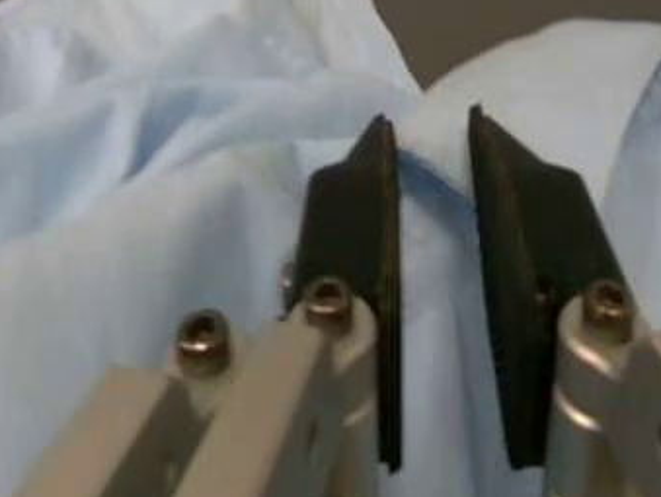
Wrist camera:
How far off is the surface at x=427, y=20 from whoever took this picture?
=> 350 mm
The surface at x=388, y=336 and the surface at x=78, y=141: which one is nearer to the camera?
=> the surface at x=388, y=336
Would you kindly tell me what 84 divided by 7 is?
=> 84 divided by 7 is 12.
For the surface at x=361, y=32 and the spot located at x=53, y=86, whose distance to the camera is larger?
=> the surface at x=361, y=32
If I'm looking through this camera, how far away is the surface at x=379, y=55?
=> 288 mm
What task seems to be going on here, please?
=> Handling fabric with a gripper.
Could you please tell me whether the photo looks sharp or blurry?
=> It looks somewhat blurry.
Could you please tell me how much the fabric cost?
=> Can't tell from the photo.
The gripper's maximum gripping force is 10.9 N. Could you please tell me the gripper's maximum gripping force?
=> 10.9 N
